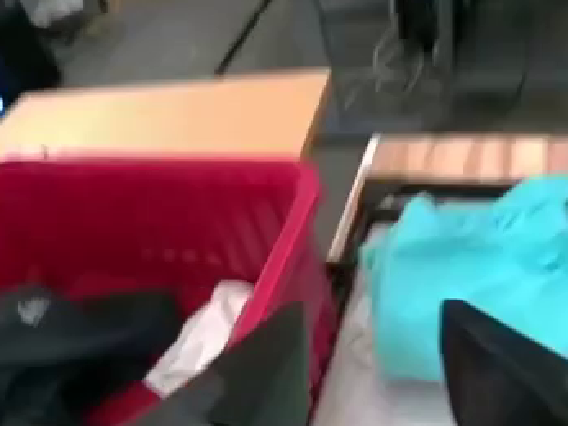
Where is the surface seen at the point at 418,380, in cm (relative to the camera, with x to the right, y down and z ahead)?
(14.6, 18.3, 55.9)

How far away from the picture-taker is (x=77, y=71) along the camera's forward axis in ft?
11.857

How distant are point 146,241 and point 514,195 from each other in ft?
1.444

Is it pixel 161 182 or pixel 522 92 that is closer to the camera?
pixel 161 182

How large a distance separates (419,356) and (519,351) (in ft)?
1.471

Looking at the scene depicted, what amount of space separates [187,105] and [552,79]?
1.758m

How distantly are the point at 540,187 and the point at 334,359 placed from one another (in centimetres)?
30.3

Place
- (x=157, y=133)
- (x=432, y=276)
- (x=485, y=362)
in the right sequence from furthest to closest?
(x=157, y=133)
(x=432, y=276)
(x=485, y=362)

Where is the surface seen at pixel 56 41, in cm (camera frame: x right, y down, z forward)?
(-168.2, -126.8, 411.6)

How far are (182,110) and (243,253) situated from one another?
1.750ft

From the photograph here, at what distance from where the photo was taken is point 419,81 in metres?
2.447

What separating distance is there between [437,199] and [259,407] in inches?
28.30

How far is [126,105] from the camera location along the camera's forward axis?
44.88 inches

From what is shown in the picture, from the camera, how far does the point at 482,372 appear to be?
8.0 cm

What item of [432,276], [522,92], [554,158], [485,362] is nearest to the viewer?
[485,362]

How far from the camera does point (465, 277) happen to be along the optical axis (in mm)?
505

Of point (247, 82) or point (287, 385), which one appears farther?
point (247, 82)

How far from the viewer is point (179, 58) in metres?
3.363

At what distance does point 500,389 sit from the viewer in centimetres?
7.4

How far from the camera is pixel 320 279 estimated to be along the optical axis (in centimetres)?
51.9

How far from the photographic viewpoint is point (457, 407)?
0.301ft

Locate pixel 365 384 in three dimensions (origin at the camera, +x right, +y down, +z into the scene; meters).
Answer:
(0.091, 0.190, 0.575)

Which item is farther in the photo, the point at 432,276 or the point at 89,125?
the point at 89,125
